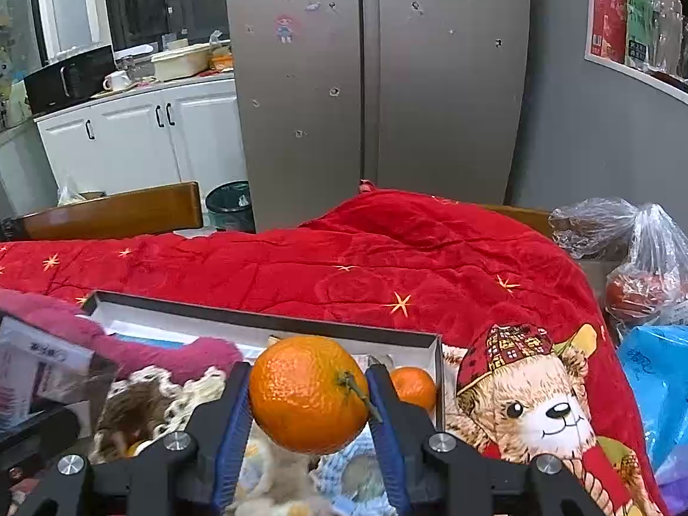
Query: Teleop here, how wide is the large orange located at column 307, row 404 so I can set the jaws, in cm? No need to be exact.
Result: 3 centimeters
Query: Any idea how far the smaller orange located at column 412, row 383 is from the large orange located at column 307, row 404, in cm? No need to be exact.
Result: 14 centimeters
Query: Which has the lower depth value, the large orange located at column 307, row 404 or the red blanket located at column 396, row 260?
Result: the large orange
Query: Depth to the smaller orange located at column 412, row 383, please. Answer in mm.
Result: 218 millimeters
